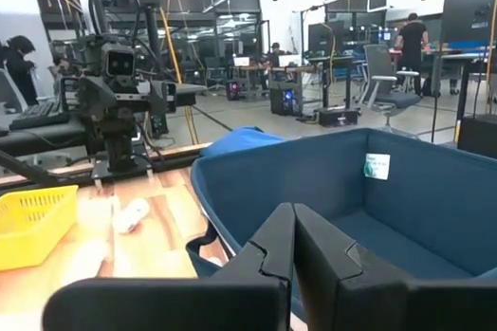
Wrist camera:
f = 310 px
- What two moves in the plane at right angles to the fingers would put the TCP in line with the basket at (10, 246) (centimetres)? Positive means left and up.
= [+33.0, -17.5]
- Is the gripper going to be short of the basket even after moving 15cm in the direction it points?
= yes
